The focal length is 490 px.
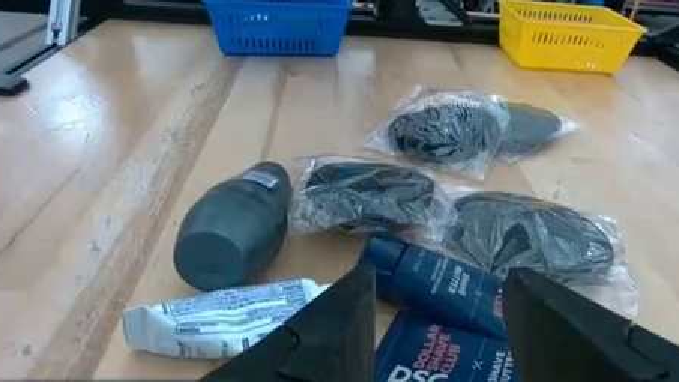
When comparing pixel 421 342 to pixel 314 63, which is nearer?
pixel 421 342

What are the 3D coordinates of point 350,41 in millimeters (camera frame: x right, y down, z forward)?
(16, -186, 619)

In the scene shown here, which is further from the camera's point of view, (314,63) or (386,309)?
(314,63)

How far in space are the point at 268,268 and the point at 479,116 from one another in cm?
20.3

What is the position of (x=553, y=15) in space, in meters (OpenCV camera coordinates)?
(0.277, -0.227, 0.614)

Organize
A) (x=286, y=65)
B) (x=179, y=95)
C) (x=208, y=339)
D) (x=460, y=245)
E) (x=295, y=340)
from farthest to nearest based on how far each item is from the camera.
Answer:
(x=286, y=65) > (x=179, y=95) > (x=460, y=245) > (x=208, y=339) > (x=295, y=340)

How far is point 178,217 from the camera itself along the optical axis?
0.294m

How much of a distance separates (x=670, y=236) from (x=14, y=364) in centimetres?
35.4

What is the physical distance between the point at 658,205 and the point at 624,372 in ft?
1.077

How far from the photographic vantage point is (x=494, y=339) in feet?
0.689

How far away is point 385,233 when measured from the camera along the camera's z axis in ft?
0.798

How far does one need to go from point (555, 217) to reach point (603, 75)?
373mm

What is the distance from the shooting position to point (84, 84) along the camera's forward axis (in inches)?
17.88

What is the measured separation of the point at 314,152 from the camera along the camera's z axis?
14.50 inches

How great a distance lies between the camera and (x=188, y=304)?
0.205 metres

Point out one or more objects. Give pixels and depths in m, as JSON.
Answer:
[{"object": "white tube", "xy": [215, 321], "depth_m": 0.203}]

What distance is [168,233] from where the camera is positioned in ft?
0.924

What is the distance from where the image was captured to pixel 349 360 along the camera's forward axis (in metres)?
0.074
